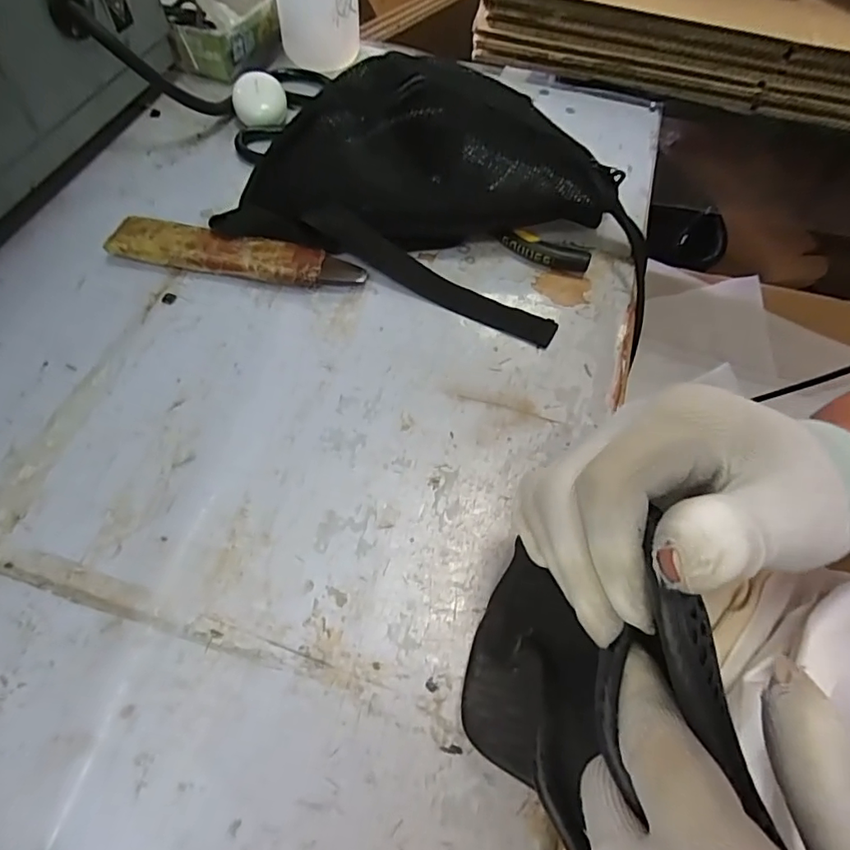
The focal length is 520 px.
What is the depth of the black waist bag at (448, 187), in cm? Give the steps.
Opposite edges: (250, 173), (644, 313)
Actual span across the line of sight: about 31.4 cm
Span in the image = sqrt((644 - 250)^2 + (313 - 173)^2) = 418 px
Depth = focal length * actual span / span in the image = 520 * 31.4 / 418 = 39.1 cm
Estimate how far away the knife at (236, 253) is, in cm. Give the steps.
Opposite edges: (110, 235), (366, 280)
Actual span across the line of sight: about 19.4 cm
Span in the image = sqrt((366 - 110)^2 + (280 - 235)^2) = 260 px
Depth = focal length * actual span / span in the image = 520 * 19.4 / 260 = 38.8 cm
